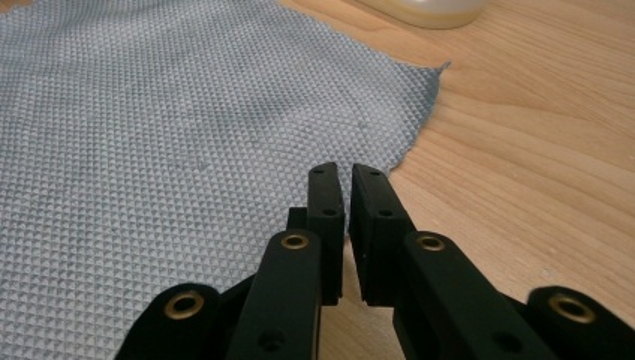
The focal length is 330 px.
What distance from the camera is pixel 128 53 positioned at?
17.4 centimetres

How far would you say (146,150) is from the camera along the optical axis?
0.143m

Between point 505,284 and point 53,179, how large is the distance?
0.184m

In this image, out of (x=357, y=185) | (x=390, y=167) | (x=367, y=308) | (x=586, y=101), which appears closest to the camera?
(x=357, y=185)

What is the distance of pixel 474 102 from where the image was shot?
0.521 ft

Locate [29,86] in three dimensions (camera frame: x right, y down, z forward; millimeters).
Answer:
(-145, -47, 163)

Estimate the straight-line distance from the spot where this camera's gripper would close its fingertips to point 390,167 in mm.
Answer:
35

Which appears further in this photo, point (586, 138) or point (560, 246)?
point (586, 138)

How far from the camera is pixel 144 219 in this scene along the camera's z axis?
0.413ft

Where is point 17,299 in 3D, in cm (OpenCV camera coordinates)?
(-10.2, 4.1, 11.0)

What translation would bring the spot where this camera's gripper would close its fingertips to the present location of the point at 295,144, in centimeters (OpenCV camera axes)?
(-1.8, -2.2, 3.1)

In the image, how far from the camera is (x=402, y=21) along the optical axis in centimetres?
19.3

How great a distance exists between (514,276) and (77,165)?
0.181 m

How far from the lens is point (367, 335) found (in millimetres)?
109

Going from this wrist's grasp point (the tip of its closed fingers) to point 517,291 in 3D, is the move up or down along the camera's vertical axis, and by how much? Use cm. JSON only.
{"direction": "down", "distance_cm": 3.2}

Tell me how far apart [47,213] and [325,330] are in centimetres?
11.8

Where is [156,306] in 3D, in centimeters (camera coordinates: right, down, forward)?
(-2.8, 2.2, 5.7)

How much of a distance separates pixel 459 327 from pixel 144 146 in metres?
0.142

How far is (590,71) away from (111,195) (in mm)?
242

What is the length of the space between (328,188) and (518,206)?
0.087 m

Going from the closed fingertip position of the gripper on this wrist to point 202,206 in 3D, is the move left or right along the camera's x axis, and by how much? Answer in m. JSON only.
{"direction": "left", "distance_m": 0.054}

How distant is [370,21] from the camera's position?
0.193 metres

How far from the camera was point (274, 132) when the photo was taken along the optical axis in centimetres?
14.7

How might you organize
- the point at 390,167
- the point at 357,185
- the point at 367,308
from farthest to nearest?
the point at 390,167 > the point at 367,308 > the point at 357,185

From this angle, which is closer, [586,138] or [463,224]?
[463,224]

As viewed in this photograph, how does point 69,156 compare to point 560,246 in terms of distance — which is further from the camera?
point 69,156

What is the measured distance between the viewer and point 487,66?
0.568 feet
